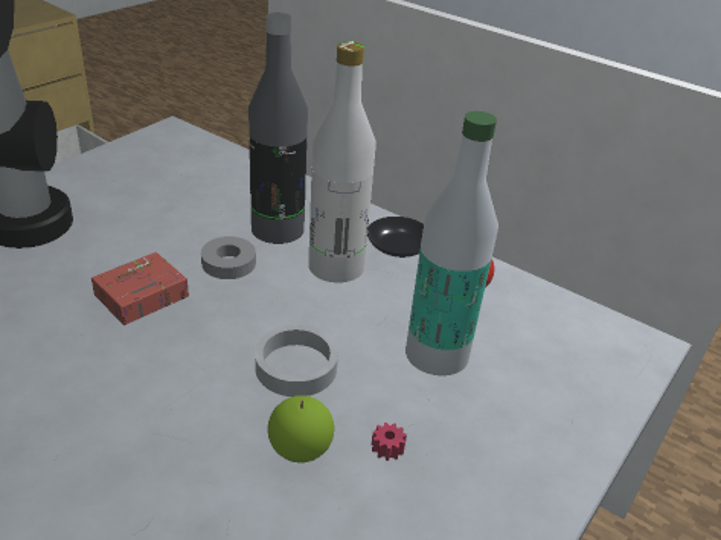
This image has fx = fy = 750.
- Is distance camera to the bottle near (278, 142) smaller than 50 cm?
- no
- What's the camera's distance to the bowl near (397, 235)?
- approximately 107.7 cm
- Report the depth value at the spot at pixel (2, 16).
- approximately 49.3 cm
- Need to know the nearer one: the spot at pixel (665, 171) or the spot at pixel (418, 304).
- the spot at pixel (418, 304)
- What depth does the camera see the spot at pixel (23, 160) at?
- approximately 93.2 cm
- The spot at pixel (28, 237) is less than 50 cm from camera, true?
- no
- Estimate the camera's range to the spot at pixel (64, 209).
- approximately 101.6 cm
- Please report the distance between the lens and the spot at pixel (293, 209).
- approximately 102.2 cm
